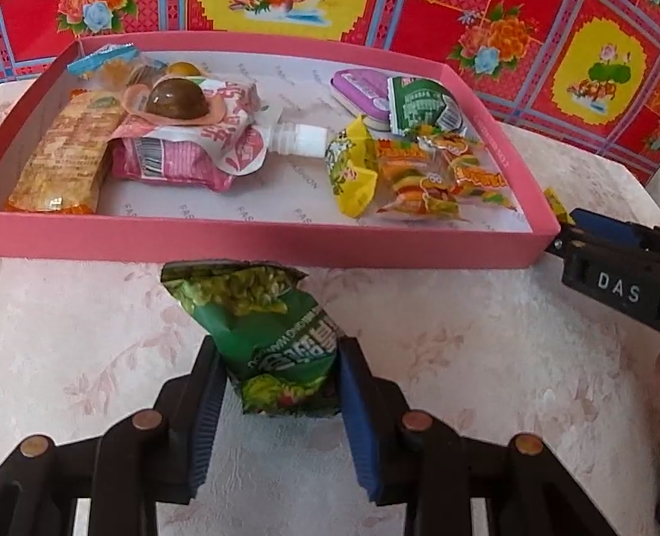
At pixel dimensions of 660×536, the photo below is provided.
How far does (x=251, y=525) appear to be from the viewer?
9.9 centimetres

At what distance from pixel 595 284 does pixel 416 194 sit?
91 millimetres

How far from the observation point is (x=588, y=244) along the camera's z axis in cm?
13.8

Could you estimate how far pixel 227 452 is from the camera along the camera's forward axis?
0.364 ft

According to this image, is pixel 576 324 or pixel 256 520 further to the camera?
pixel 576 324

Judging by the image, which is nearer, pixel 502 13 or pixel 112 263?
pixel 112 263

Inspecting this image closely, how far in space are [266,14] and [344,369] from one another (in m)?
0.231

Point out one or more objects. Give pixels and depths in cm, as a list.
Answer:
- pink tray (231, 242): 13.5 cm
- green snack packet (274, 335): 10.4 cm

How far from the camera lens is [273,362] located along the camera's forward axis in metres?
0.104

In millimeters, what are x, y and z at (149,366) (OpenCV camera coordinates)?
(-62, 36, 120)

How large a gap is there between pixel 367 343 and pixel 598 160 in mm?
351

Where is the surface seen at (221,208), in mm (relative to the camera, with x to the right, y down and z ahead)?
(-49, -27, 166)

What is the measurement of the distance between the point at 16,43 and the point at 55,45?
0.119 feet

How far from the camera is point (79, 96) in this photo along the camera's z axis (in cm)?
16.1

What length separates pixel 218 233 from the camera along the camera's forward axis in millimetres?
130

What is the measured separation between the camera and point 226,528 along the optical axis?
0.096 metres

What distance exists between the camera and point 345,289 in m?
0.159

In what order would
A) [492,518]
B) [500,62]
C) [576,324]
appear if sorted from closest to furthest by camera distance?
[492,518] → [576,324] → [500,62]
